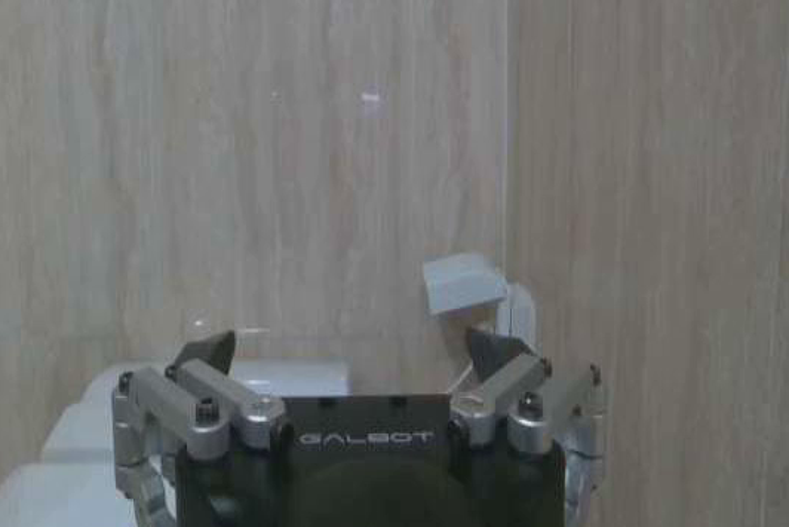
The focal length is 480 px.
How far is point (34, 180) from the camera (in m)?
0.870
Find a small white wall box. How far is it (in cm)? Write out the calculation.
Location: (459, 279)
Edges: (426, 289), (500, 273)
Size in pixels = sqrt((500 - 426)**2 + (289 - 273)**2) = 76 px
Physical size ~ 10.4 cm
Distance from the camera = focal length * physical size / size in pixels = 480 * 10.4 / 76 = 65.7 cm
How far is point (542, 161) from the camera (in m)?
0.644
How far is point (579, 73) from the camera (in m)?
0.538
